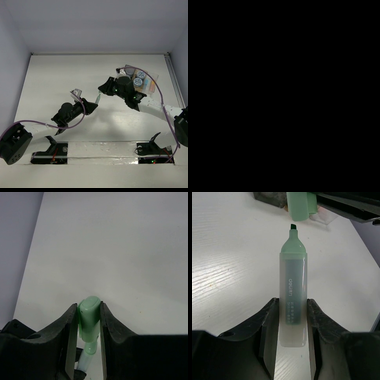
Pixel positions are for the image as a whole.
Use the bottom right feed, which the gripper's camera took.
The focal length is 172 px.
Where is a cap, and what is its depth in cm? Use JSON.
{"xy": [300, 202], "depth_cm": 13.4}
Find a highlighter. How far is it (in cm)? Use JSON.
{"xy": [292, 294], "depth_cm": 13.8}
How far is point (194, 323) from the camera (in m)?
0.201
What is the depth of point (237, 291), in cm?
25.1
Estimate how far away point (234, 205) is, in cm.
31.2
